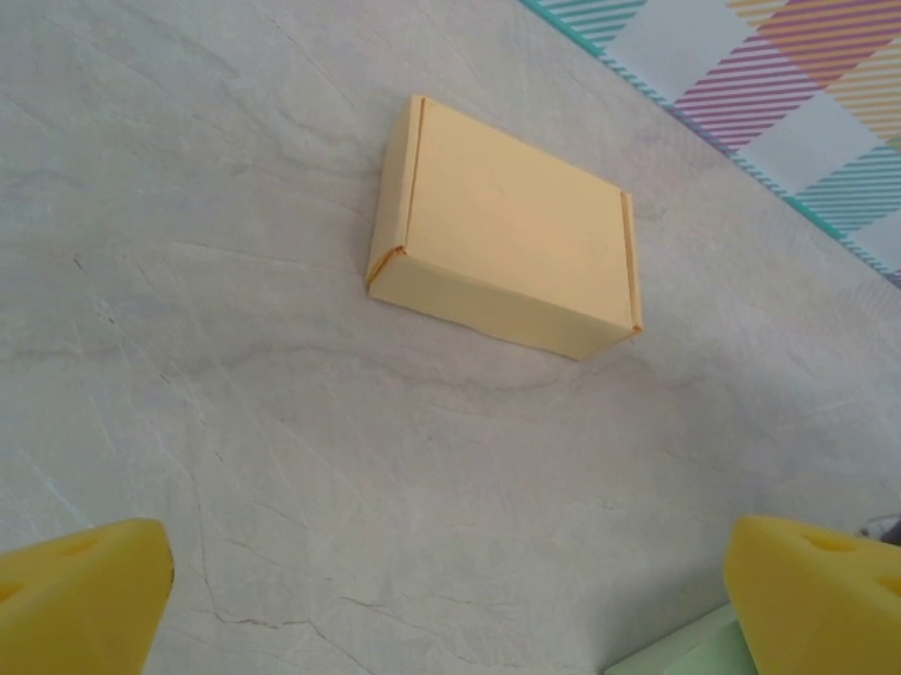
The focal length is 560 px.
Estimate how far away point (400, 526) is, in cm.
25.3
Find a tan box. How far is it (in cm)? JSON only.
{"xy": [499, 239], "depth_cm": 28.8}
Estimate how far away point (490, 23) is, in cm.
42.1
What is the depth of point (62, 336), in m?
0.22
